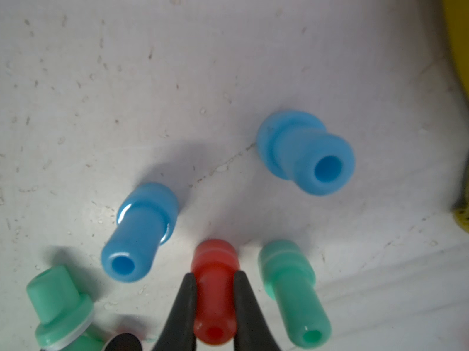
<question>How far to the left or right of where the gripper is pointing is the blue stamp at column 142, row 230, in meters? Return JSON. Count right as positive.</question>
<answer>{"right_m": -0.03}</answer>
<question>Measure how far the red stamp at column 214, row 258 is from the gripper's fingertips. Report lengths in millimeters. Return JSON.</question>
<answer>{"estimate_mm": 11}</answer>
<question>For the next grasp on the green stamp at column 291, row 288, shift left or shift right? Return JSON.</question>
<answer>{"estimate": "right"}</answer>
